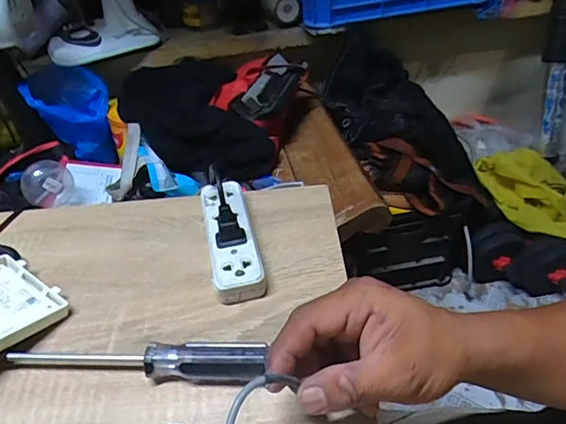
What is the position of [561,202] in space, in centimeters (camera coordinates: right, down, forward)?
(72.0, -2.6, 118.7)

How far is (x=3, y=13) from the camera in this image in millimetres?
839

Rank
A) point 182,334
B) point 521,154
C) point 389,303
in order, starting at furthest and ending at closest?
point 521,154 → point 182,334 → point 389,303

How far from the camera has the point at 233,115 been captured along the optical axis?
0.981 metres

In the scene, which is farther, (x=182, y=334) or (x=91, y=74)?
(x=91, y=74)

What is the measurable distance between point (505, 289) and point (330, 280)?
1.056m

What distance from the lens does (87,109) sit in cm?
104.6

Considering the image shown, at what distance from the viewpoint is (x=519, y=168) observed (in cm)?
129.6

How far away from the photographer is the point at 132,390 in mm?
337

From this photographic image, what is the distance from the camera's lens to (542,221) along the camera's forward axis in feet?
3.998

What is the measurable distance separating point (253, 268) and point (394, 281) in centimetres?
95.8

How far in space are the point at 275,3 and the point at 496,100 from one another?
0.944 meters

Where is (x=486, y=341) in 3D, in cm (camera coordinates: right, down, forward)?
(13.6, 8.7, 30.6)

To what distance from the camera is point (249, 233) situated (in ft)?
1.390

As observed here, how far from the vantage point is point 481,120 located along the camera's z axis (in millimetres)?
1459

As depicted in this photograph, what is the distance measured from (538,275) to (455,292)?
211 mm

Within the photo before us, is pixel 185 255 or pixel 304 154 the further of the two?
pixel 304 154

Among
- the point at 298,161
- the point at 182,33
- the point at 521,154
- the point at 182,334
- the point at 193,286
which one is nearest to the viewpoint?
the point at 182,334

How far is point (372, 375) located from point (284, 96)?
29.87 inches

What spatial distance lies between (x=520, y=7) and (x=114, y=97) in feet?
3.780

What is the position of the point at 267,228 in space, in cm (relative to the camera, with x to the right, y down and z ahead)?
(-1.5, 1.7, 46.2)

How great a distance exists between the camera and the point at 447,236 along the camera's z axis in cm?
118.1

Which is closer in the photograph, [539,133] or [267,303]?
[267,303]
